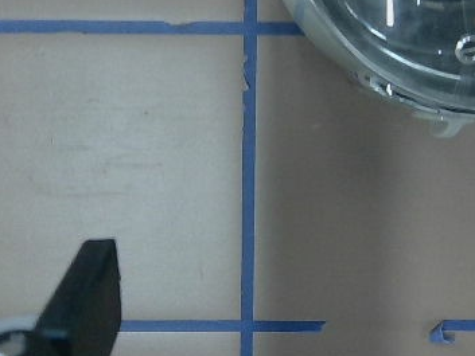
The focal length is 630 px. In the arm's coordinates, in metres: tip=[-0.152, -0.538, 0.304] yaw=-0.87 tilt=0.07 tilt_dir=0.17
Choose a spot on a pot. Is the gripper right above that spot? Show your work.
Pot: pixel (467, 51)
Going straight down, the gripper lands at: (272, 91)
Error right in the image: about 0.103 m
Error up in the image: about 0.036 m
Image right, in the arm's axes = (cos(yaw), sin(yaw)) = (cos(-0.87), sin(-0.87)) = (0.645, -0.764)
Image up, in the arm's axes = (-sin(yaw), cos(yaw)) = (0.764, 0.645)
Move = error right * image right + error up * image up = 0.103 * (0.645, -0.764) + 0.036 * (0.764, 0.645) = (0.094, -0.055) m
Goal = tip + move = (-0.152, -0.538) + (0.094, -0.055) = (-0.058, -0.593) m
Distance to move = sqrt(0.094^2 + (-0.055)^2) = 0.109 m
Lined up (within 0.02 m)? 0.109 >= 0.02, so no
